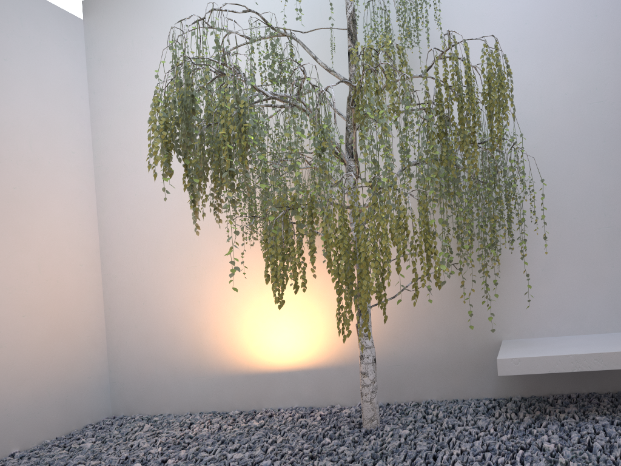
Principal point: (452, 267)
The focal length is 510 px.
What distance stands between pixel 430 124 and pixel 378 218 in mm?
538

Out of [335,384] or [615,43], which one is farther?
[335,384]

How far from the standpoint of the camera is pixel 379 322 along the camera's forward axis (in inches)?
150

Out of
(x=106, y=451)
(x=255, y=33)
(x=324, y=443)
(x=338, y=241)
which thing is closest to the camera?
(x=338, y=241)

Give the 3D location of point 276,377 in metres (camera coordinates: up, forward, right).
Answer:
(-0.85, 3.93, -1.35)

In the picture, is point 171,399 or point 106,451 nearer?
point 106,451

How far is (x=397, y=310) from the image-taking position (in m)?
3.79

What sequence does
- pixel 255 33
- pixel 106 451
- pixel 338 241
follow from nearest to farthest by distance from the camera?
pixel 338 241 < pixel 106 451 < pixel 255 33

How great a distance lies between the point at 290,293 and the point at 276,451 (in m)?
1.33

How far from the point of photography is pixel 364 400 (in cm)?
322

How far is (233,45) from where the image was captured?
3945 millimetres

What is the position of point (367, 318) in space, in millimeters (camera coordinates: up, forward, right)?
(-227, 2252, -377)

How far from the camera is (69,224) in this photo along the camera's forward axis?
388 cm

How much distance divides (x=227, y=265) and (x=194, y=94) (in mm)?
1950

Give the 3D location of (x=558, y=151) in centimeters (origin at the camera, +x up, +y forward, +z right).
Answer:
(82, 361, 72)

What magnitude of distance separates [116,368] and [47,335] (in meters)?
0.61

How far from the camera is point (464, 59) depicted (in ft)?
8.15

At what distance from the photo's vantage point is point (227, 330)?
3.99 metres

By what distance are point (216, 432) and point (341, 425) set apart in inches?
34.4

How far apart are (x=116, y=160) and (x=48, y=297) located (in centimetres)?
117

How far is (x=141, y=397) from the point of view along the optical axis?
4106 mm

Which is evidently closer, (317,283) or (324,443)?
(324,443)

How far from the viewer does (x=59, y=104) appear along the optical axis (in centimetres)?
387
